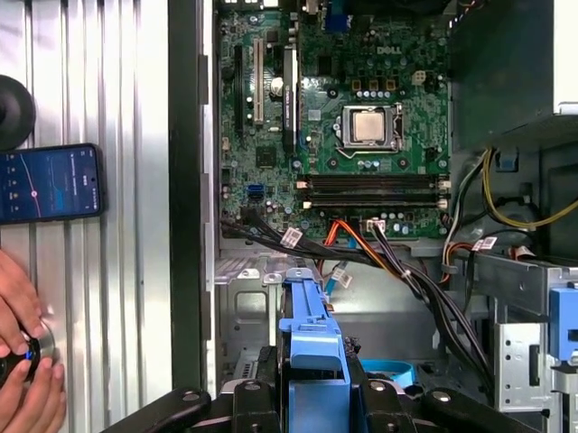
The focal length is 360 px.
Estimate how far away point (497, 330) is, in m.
0.243
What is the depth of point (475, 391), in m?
0.335
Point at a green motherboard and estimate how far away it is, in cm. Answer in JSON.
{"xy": [386, 65], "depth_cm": 37.4}
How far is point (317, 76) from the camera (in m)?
0.380
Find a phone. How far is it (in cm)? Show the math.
Pixel: (51, 184)
Endpoints: (47, 147), (52, 220)
Apparent span = sqrt((52 - 47)**2 + (220 - 147)**2) = 73 px
Real span ~ 8.0 cm
Depth = focal length * real span / apparent span = 360 * 8.0 / 73 = 39.5 cm
